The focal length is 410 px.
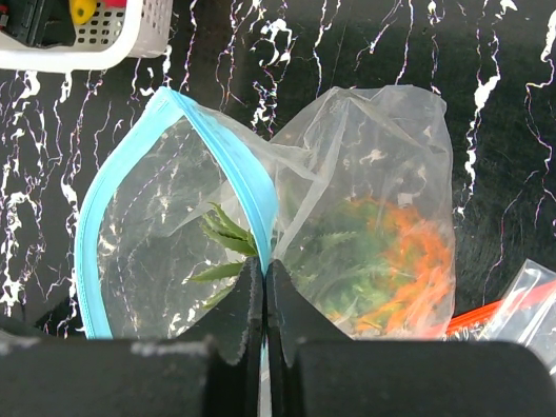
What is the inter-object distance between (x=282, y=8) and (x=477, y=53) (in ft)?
0.577

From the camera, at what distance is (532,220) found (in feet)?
1.095

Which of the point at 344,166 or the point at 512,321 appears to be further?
the point at 512,321

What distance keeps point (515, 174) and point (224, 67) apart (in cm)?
27.7

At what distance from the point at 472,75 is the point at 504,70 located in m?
0.024

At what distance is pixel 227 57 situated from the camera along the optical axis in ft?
1.324

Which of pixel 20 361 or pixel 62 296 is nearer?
pixel 20 361

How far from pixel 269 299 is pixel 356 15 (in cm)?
33.2

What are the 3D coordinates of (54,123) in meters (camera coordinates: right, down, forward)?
(-0.259, -0.098, 0.470)

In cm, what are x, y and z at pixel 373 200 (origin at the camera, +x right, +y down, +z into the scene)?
(5.4, -0.4, 23.7)

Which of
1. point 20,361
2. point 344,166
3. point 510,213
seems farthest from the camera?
point 510,213

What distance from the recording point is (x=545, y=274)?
1.090 ft

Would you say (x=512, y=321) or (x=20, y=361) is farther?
(x=512, y=321)

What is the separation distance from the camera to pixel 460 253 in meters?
0.351

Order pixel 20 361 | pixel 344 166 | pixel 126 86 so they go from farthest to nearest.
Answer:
pixel 126 86 → pixel 344 166 → pixel 20 361

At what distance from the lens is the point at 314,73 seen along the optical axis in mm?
380

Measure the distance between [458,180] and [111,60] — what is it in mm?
298

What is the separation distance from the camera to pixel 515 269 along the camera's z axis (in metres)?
0.339

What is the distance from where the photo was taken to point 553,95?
32.5cm

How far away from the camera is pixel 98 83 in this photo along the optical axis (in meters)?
0.449

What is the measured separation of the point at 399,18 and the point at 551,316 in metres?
0.277

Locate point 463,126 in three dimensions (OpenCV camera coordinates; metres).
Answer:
(0.155, -0.068, 0.345)

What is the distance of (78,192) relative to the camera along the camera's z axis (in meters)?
0.464
